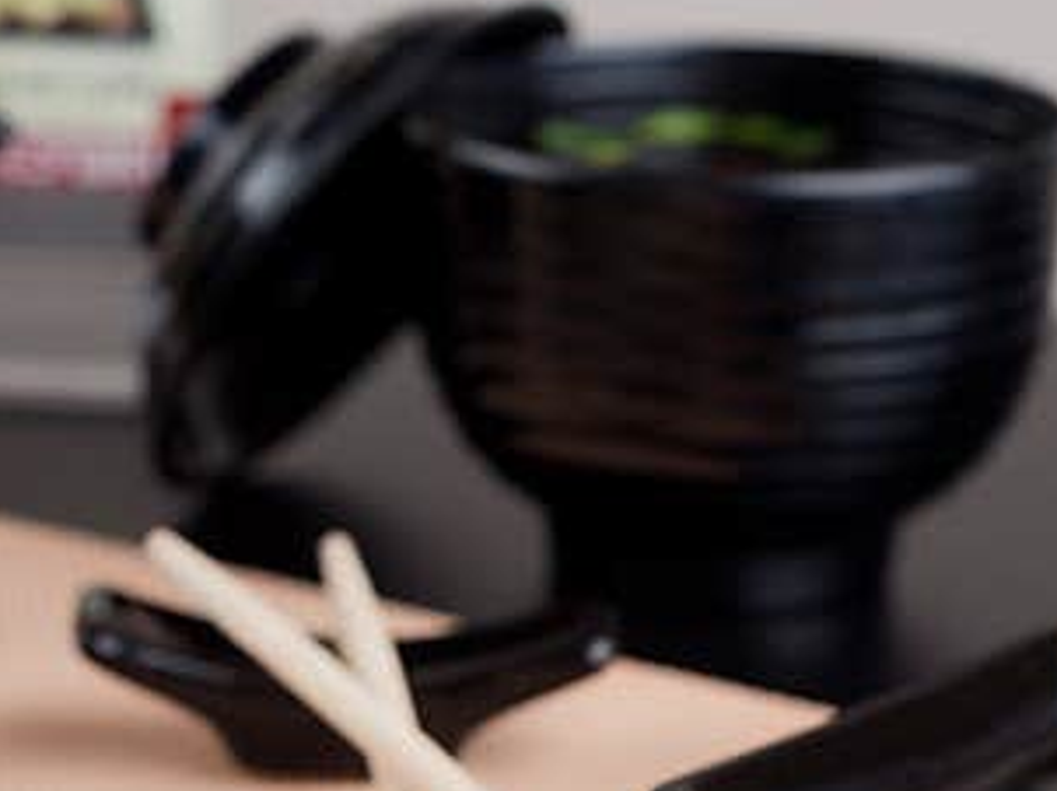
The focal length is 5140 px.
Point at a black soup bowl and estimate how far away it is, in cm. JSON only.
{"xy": [733, 302], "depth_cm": 76.6}
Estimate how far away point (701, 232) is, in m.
0.76
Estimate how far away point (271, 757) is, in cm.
73.9
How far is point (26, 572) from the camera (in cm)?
82.9
